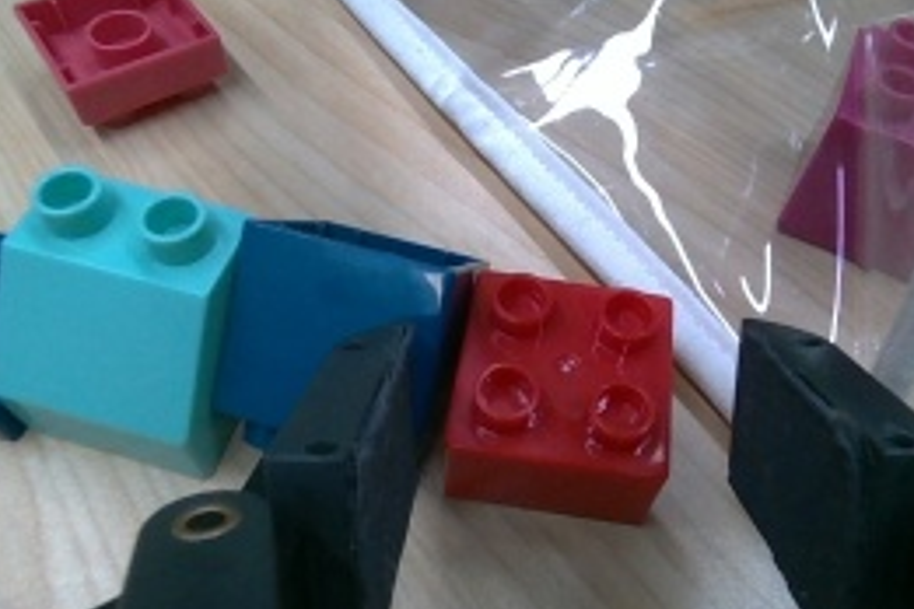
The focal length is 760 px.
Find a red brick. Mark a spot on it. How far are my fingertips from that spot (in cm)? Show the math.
Where the fingertips would meet: pixel (574, 369), depth ≈ 11.2 cm
Red brick: pixel (565, 390), depth ≈ 11.0 cm
Ahead = object depth − fingertip depth = 11.0 − 11.2 = -0.2 cm
Right of the fingertips ≈ -0.1 cm
Down from the fingertips ≈ 0.3 cm
Distance = √(ahead² + right² + down²) = √((-0.2)² + (-0.1)² + 0.3²) = 0.4 cm
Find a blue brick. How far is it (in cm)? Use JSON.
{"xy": [299, 316], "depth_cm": 10.9}
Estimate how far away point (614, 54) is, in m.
0.18
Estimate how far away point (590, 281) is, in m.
0.14
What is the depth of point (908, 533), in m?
0.07
